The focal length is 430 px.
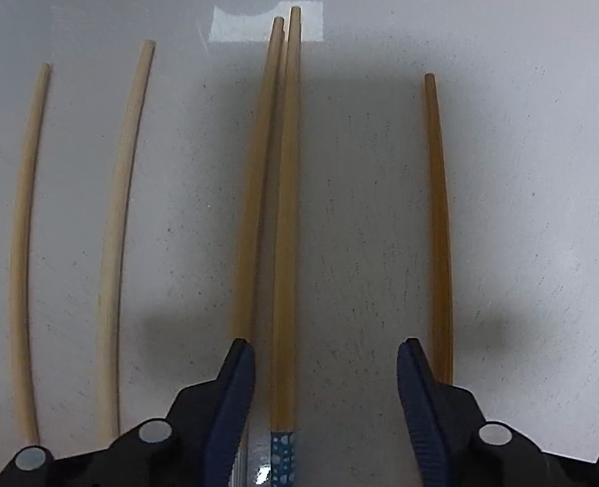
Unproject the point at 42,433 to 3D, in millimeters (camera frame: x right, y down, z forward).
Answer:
(-107, 77, 141)

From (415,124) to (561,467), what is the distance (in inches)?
5.16

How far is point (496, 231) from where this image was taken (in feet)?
0.495

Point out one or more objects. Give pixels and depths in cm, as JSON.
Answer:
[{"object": "blue-dotted chopstick", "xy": [284, 246], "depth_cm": 15.2}, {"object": "darker chopstick", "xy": [438, 212], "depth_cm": 15.3}]

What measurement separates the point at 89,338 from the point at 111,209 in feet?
0.165

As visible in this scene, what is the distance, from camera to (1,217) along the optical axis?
0.158m

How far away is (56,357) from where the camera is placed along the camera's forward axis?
147mm

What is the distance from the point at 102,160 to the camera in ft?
0.526

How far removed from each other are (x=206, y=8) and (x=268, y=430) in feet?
0.583

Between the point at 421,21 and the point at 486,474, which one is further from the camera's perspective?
the point at 421,21

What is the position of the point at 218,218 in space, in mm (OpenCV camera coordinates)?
(-29, -9, 155)

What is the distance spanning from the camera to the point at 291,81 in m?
0.164

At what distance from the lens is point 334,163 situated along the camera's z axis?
0.157 meters

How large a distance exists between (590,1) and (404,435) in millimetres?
243

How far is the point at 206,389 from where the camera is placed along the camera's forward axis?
3.74 inches

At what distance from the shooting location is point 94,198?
0.157 meters

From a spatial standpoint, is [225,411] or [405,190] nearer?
[225,411]
